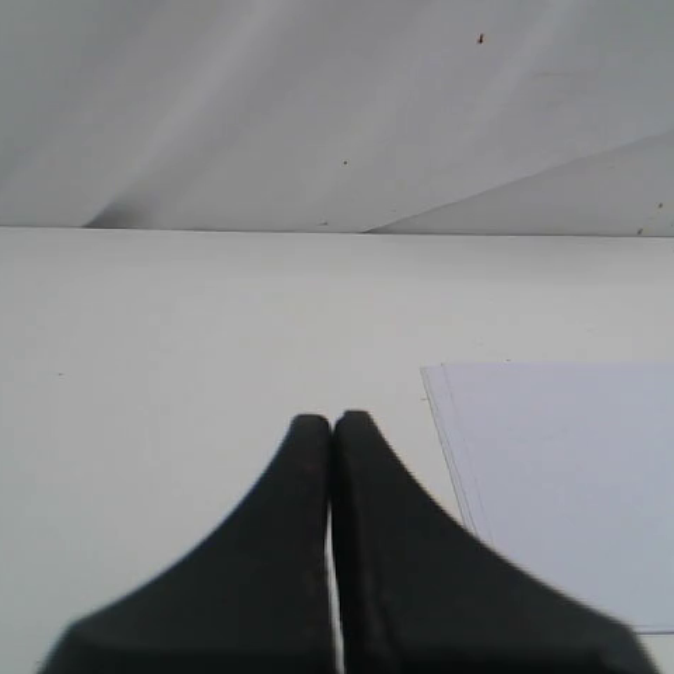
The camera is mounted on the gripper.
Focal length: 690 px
Relative to the gripper, the paper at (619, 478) is on the right.
Depth-wise, along the approach, the paper lies in front of the fingers by 24.7 centimetres.
